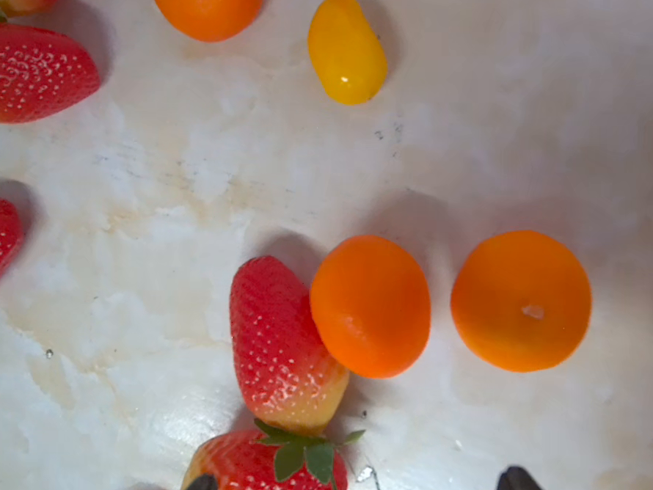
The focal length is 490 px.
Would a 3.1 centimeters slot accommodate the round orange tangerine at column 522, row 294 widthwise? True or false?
false
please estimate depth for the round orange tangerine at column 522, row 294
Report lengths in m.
0.154 meters
